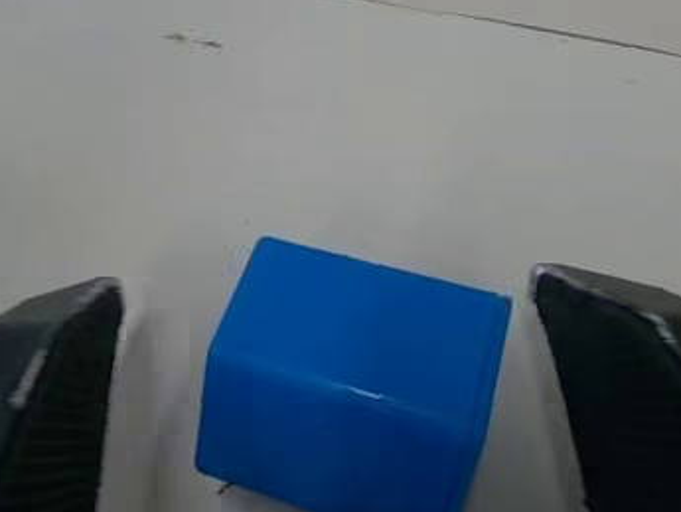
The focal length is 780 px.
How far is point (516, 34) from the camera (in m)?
0.147
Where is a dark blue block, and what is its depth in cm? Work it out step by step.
Location: (356, 392)
Endpoints: (205, 357), (486, 432)
Apparent size = √((486 - 205)² + (432 - 357)²) = 291 px
Physical size ≈ 3.0 cm
Distance = focal length × physical size / apparent size = 780 × 3.0 / 291 = 8.0 cm
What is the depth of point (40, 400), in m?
0.069
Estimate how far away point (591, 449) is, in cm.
8.9
